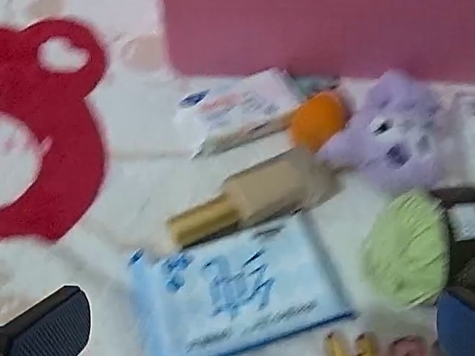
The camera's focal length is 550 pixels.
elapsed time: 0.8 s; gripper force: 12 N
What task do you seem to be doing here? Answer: Probably picking up small tabletop items
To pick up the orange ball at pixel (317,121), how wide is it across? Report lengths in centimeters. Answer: Around 3.2 centimetres
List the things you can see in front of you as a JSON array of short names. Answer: ["red bear-shaped item", "pink object", "white packet", "orange ball-like object", "purple toy with a face", "beige bottle with a gold cap", "light blue packet", "pale green round object", "dark object", "gripper fingers"]
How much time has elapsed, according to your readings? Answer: The elapsed time is 0.8 s.
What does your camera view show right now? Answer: A blurry view of a white patterned surface scattered with small items, including packets, a beige and gold bottle-like object, a purple toy and a red bear shape, with dark gripper fingers at the lower edges.
